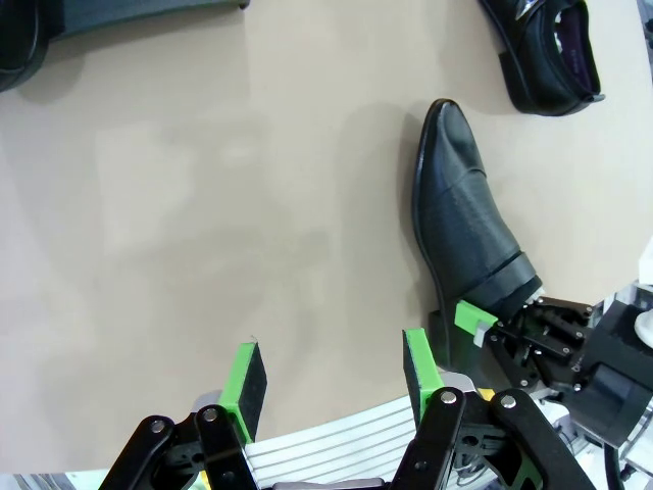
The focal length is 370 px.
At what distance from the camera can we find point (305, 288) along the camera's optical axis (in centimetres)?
32.4

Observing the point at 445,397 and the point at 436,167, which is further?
the point at 436,167

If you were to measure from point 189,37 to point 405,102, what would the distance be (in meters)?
0.196

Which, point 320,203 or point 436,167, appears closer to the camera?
point 436,167

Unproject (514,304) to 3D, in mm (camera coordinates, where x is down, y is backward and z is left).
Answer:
(43, -271, -150)

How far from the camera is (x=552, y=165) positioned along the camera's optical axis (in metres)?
0.392

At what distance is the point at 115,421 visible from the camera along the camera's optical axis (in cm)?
29.2

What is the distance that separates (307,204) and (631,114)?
1.887 ft

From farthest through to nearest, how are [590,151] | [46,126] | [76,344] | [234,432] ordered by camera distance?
[590,151], [76,344], [46,126], [234,432]

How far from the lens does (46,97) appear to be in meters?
0.215

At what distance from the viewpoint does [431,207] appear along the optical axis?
0.294m

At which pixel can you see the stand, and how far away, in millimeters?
(134,15), 177 millimeters

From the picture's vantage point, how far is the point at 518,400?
91 mm

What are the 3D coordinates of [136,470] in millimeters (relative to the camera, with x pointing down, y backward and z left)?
(57, -75, 50)

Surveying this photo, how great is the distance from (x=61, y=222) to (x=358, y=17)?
0.999ft

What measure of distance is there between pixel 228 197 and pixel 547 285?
1.349 feet

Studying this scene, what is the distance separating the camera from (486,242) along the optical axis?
0.915 feet

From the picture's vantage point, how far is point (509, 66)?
0.324 m
